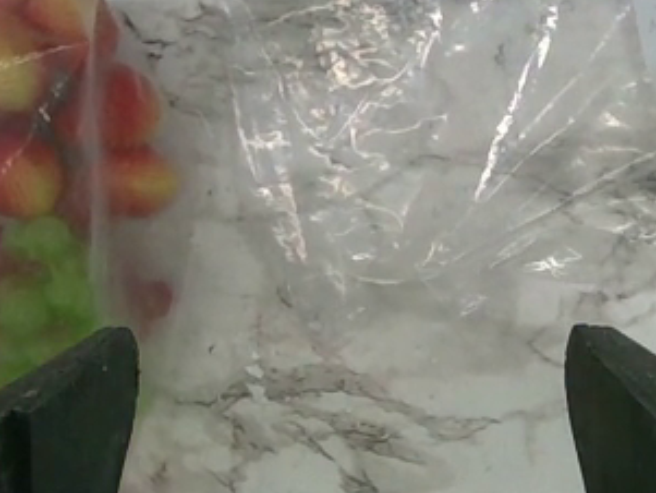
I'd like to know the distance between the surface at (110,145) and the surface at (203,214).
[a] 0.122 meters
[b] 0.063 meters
b
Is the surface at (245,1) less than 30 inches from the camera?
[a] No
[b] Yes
b
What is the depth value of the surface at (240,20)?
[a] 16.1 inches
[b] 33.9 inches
a
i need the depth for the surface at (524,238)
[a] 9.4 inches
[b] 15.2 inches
b
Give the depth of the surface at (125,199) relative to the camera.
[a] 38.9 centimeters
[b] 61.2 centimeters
a
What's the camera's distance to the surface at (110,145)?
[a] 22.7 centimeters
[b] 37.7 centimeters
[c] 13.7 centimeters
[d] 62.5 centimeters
b
